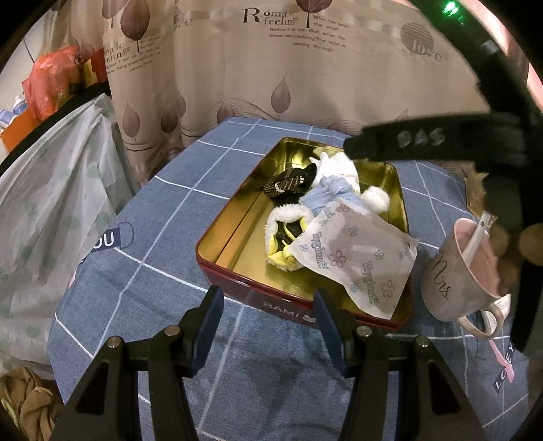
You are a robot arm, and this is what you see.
I'm checking: the point at (161,137) further than 40 inches from the camera?
nope
the depth at the point at (148,117)?
Around 17.0 inches.
How far apart are the point at (240,106) and the point at (302,101) in real space, point to point?
They're about 6.4 inches apart.
